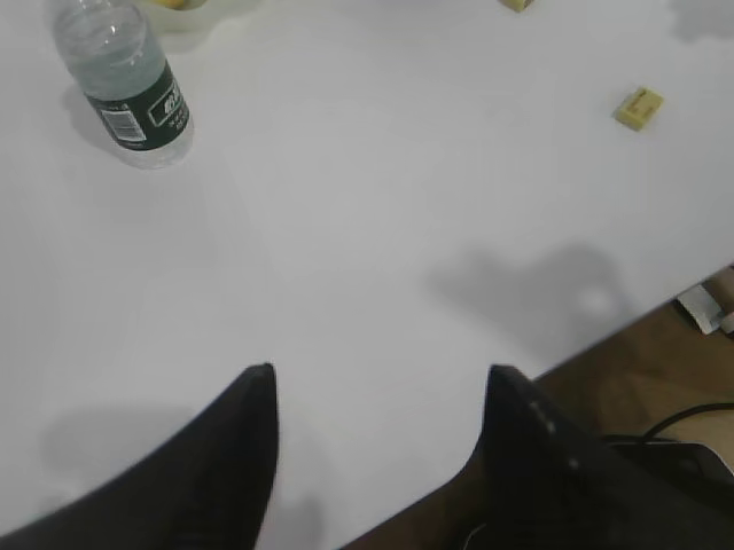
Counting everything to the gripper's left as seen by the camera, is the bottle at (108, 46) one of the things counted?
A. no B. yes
B. yes
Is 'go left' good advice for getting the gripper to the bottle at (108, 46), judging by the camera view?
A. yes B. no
A. yes
